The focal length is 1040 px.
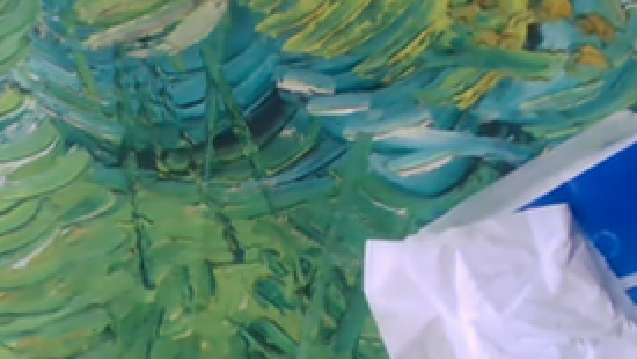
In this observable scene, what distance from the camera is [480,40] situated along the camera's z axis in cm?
39.1

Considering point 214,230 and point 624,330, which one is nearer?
point 624,330

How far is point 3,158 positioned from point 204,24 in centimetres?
9.4

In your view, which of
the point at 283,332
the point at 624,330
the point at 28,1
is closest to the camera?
the point at 624,330

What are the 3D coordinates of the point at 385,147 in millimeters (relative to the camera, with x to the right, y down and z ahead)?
(25, -12, 398)

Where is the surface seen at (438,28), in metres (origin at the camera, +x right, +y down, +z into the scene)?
(0.045, -0.056, 0.390)

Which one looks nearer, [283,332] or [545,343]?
[545,343]

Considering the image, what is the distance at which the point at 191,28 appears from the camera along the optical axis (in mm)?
389

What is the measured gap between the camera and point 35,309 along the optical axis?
1.340 ft

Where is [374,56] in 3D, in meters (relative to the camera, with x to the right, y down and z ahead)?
(0.021, -0.046, 0.391)

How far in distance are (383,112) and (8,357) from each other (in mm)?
177

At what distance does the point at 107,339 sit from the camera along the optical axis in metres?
0.41

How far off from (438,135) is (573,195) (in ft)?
0.20

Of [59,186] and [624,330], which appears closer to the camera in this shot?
[624,330]

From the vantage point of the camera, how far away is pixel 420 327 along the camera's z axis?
372 millimetres

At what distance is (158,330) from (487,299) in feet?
0.43

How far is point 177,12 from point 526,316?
6.54 inches

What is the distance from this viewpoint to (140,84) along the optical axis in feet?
1.29

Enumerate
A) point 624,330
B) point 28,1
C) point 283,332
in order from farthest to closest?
point 283,332, point 28,1, point 624,330

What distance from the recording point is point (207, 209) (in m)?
0.40

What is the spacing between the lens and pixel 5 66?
0.39 meters

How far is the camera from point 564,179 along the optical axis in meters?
0.36

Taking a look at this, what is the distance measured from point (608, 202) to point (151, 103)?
0.552 ft
